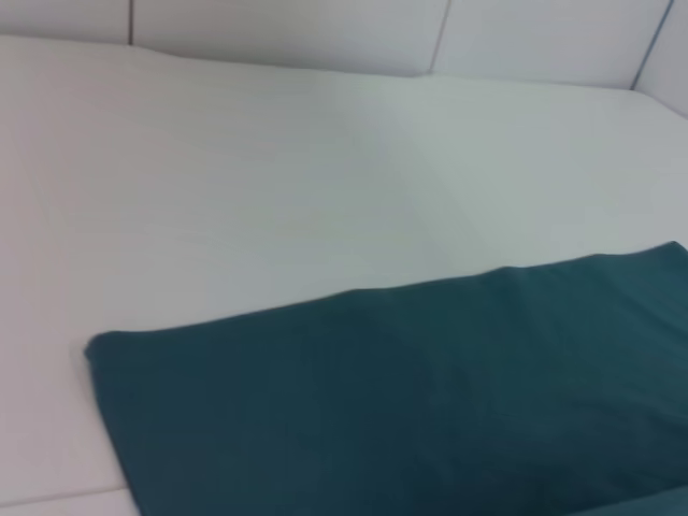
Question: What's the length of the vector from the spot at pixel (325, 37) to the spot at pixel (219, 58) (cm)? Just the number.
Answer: 13.3

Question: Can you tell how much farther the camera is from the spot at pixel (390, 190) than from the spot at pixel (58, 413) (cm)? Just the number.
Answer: 27.3

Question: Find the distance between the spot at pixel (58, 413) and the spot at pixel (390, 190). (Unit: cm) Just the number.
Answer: 36.1

